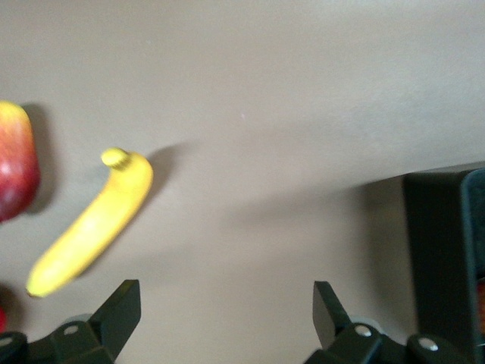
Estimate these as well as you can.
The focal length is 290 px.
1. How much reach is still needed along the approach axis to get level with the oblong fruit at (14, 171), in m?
About 0.123 meters
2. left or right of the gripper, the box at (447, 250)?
Right
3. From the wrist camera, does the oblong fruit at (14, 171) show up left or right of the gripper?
Left
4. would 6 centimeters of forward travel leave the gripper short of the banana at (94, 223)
Yes
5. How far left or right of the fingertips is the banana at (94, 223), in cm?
14.3 centimeters to the left
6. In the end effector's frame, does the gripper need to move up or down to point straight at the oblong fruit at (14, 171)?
Up
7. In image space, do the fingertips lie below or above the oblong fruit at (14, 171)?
Below
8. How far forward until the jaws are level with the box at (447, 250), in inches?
About 4.2 inches
